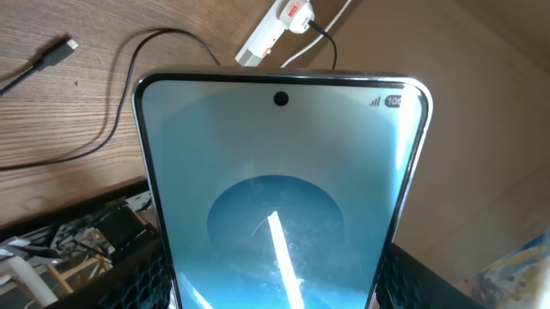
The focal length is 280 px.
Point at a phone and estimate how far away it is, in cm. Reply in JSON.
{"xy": [281, 150], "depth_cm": 7.4}
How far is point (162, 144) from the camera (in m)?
0.073
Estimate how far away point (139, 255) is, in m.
0.077
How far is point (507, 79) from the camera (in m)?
0.693
